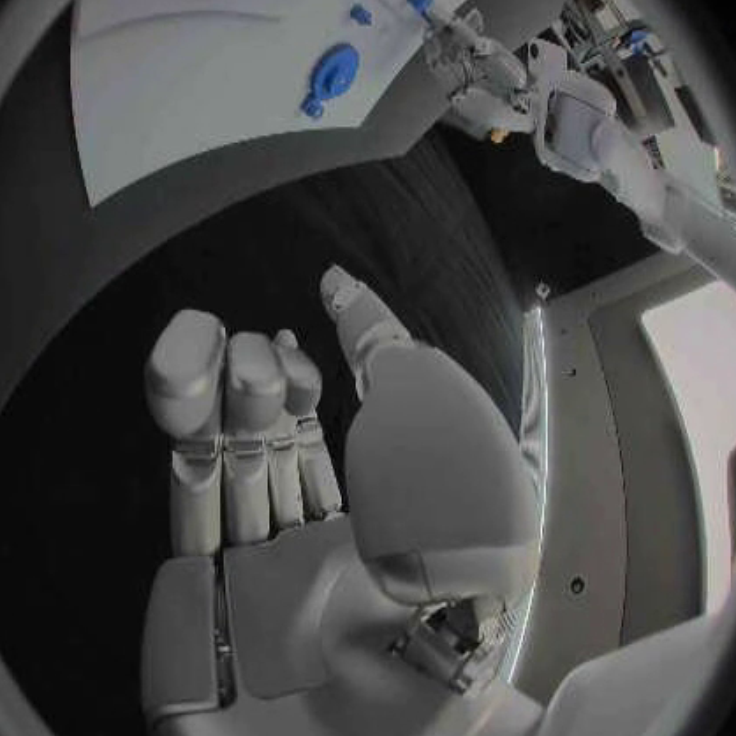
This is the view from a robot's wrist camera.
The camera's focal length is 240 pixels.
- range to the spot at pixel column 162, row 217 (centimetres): 17.2
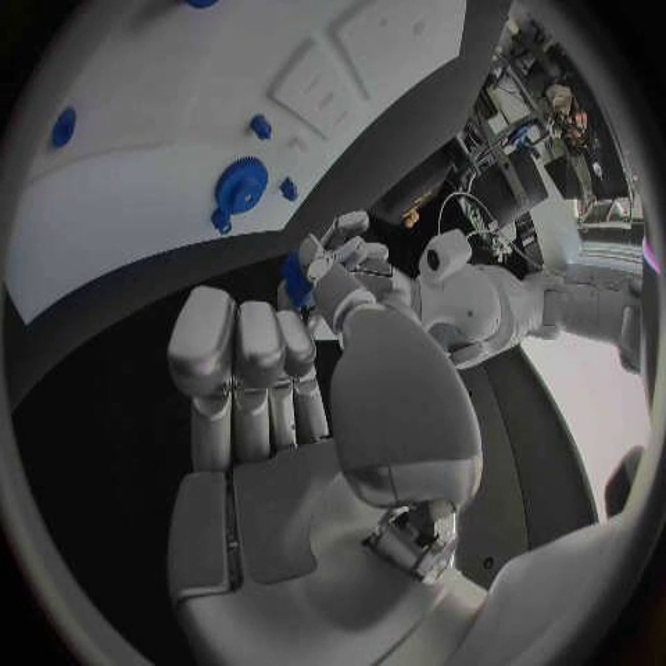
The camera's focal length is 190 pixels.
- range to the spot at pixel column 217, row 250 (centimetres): 24.8
